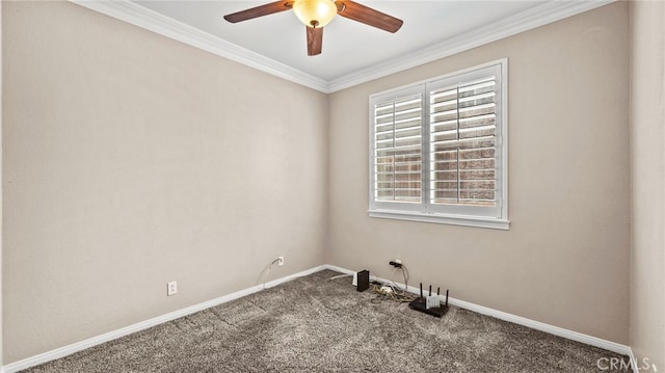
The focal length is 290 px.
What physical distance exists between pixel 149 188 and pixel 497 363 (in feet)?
9.43

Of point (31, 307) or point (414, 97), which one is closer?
point (31, 307)

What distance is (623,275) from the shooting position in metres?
1.96

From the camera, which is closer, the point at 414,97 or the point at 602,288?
the point at 602,288

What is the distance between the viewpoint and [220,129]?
2.81m

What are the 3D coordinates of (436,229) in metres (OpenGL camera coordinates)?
(1.05, -0.43, -2.89)

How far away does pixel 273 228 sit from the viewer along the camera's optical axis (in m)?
3.31

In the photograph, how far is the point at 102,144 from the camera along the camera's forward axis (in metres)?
2.12

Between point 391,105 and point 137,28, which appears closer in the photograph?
point 137,28

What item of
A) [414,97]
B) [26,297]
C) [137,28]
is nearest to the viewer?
[26,297]

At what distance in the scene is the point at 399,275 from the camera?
3.21 meters

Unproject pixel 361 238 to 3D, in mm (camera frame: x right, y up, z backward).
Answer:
(357, -648, -3582)

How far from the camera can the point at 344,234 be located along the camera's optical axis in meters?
3.77

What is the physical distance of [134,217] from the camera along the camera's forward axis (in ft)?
7.47

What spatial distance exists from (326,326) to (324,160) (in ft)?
7.09

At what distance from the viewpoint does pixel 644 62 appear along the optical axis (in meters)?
1.60

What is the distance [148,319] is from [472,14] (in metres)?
3.62

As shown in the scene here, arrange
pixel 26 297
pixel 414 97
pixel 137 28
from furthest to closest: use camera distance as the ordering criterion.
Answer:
pixel 414 97 > pixel 137 28 > pixel 26 297

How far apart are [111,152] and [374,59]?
261 cm

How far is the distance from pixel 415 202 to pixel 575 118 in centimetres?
148

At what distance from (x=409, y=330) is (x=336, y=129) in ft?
8.34

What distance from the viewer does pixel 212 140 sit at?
2.75 m

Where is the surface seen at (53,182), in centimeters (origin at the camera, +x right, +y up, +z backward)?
(-187, 3, -192)
